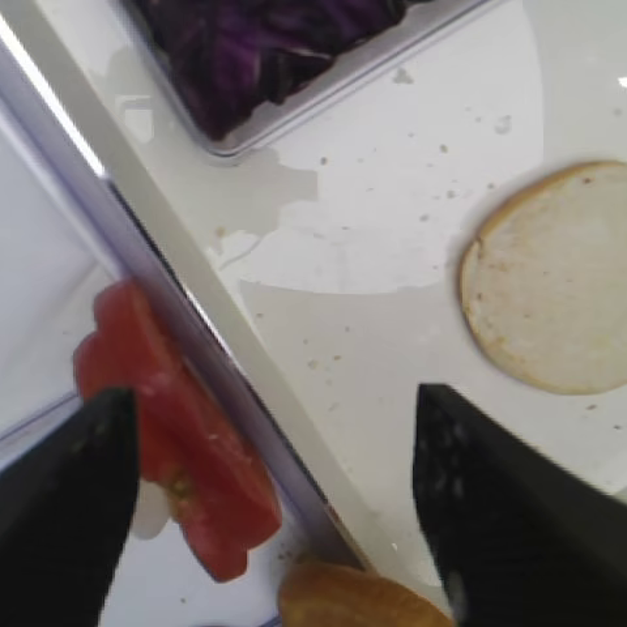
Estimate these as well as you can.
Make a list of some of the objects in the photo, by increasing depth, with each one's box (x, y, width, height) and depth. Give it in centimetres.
- purple cabbage: [127, 0, 282, 140]; 17.7 cm
- metal tray: [115, 0, 376, 162]; 21.3 cm

